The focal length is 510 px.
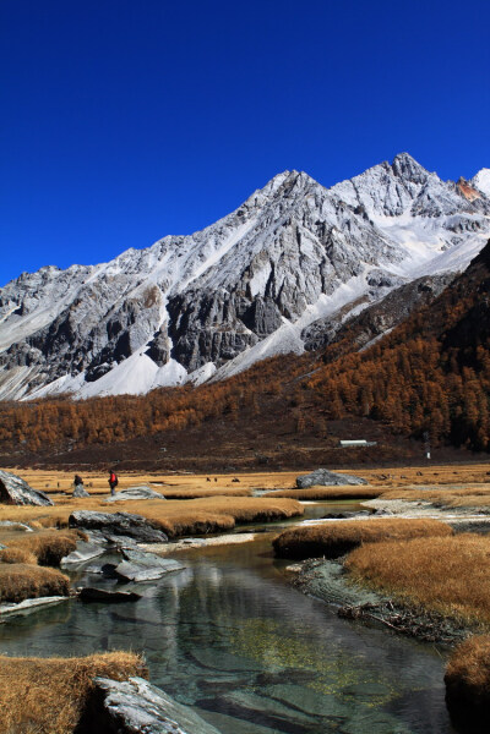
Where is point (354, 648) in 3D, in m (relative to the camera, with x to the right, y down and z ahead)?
(3.14, 8.08, 14.66)

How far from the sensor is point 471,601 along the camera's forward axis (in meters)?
15.1

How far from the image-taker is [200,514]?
139 feet

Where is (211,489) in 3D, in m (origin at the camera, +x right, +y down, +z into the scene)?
(-4.70, 17.16, 71.38)

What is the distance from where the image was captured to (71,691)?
921 centimetres

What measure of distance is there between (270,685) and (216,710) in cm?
173

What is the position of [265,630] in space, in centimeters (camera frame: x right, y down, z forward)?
(65, 853, 1655)

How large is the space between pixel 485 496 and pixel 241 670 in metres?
44.1

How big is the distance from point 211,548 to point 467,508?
932 inches

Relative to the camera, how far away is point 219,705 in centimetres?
1156

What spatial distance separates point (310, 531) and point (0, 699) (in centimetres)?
2351

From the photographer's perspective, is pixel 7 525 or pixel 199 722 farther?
pixel 7 525

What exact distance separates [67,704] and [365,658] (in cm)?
830

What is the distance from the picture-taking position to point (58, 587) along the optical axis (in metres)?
21.3

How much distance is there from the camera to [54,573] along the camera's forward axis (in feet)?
72.7

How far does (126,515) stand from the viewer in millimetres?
38750

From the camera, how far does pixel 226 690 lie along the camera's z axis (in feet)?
40.4

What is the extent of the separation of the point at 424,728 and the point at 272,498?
48.7m

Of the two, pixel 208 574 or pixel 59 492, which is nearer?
pixel 208 574

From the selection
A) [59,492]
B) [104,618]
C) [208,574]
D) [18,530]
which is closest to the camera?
[104,618]

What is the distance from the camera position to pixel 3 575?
20.6 metres

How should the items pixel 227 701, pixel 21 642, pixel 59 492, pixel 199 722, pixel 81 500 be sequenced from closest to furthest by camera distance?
pixel 199 722, pixel 227 701, pixel 21 642, pixel 81 500, pixel 59 492

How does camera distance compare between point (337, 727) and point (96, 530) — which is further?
point (96, 530)
